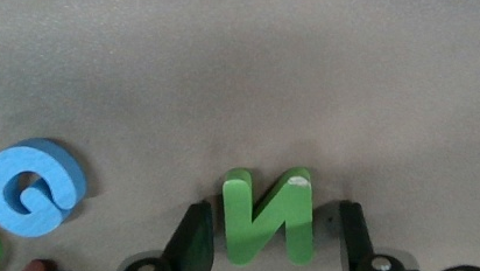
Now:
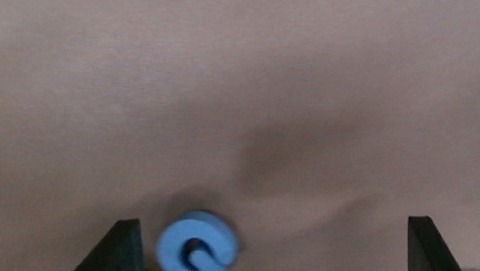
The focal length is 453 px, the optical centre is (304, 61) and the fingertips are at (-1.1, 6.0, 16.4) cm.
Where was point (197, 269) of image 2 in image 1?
[28, 211]
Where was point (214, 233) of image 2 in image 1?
[55, 169]
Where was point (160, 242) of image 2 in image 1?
out of view
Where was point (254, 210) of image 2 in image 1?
[114, 149]
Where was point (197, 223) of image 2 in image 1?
[36, 153]
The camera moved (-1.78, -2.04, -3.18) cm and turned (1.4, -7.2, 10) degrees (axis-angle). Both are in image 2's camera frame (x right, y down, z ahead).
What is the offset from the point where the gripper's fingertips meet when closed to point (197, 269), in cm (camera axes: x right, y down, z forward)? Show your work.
Same point in image 1: (28, 211)
Lens distortion: small
Without the rotation = (28, 211) rotated by (-1.4, 7.2, -10) degrees = (127, 252)
Parallax in x = 127 - 197 = -70 px
Pixels from centre = 127 - 304 = -177 px
Depth = (focal length * move right - pixels from centre * move ahead) / parallax = (453 * (-1.78) - (-177) * (-3.18)) / (-70) = (-806.34 - 562.86) / (-70) = -1369.2 / (-70) = 19.6 cm
Right of the camera = (x - centre x) * depth / focal length = (197 - 304) * 19.6 / 453 = -4.6 cm
Down from the camera = (y - centre y) * depth / focal length = (269 - 61) * 19.6 / 453 = 9.0 cm
From the fingertips = (right, down, depth) - fingertips = (-4.6, 9.0, 19.6) - (-1.1, 6.0, 16.4) = (-3.5, 3.0, 3.2) cm
Between the fingers? no
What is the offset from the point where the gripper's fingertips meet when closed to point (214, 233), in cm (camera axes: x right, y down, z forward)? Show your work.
Same point in image 1: (55, 169)
Lens distortion: small
Without the rotation = (55, 169) rotated by (-1.4, 7.2, -10) degrees = (145, 209)
Parallax in x = 145 - 214 = -69 px
Pixels from centre = 145 - 304 = -159 px
Depth = (focal length * move right - pixels from centre * move ahead) / parallax = (453 * (-1.78) - (-159) * (-3.18)) / (-69) = (-806.34 - 505.62) / (-69) = -1311.96 / (-69) = 19.0 cm
Right of the camera = (x - centre x) * depth / focal length = (214 - 304) * 19.0 / 453 = -3.8 cm
Down from the camera = (y - centre y) * depth / focal length = (233 - 61) * 19.0 / 453 = 7.2 cm
From the fingertips = (right, down, depth) - fingertips = (-3.8, 7.2, 19.0) - (-1.1, 6.0, 16.4) = (-2.7, 1.2, 2.6) cm
Between the fingers? no
